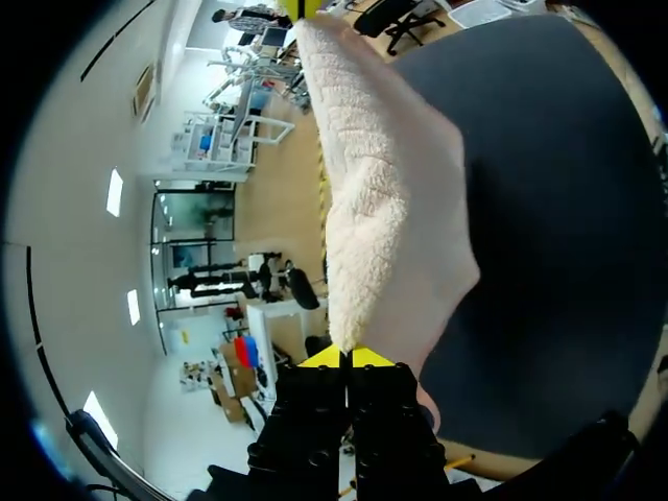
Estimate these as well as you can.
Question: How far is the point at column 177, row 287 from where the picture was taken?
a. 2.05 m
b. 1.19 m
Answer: a.

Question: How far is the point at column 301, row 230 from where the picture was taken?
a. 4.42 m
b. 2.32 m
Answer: b.

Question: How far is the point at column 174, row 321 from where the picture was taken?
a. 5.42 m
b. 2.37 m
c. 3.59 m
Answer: c.

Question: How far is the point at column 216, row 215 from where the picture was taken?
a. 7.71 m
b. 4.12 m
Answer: b.

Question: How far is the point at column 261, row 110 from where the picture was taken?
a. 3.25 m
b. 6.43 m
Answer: a.

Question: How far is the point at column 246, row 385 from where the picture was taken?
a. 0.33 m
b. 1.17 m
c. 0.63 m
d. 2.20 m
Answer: d.

